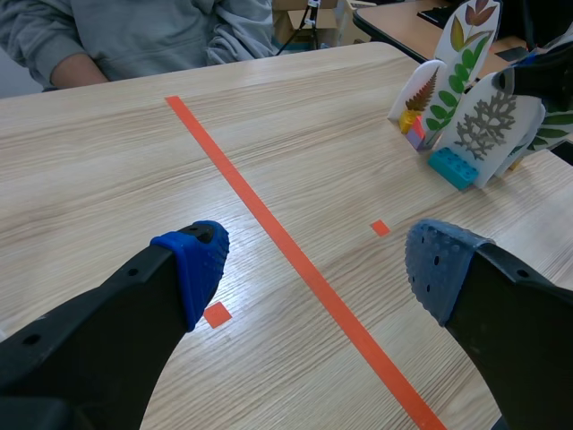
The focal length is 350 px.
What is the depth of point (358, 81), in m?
0.651
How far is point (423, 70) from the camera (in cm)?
50.4
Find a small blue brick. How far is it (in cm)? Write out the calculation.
Location: (446, 163)
Endpoints: (434, 153), (471, 182)
Size in pixels = sqrt((471 - 434)**2 + (182 - 153)**2) = 47 px
Physical size ~ 6.6 cm
Depth = focal length * physical size / size in pixels = 350 * 6.6 / 47 = 49.1 cm
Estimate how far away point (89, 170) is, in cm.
39.5
